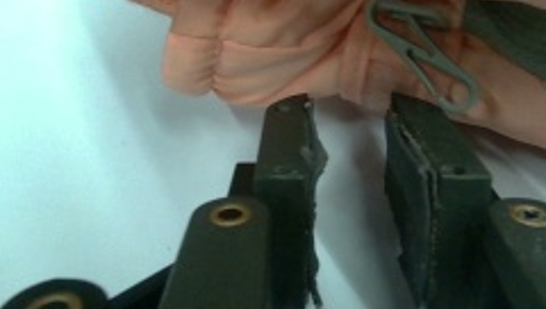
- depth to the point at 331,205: 12 centimeters
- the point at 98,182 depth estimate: 13 centimeters
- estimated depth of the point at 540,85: 10 centimeters
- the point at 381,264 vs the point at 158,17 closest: the point at 381,264
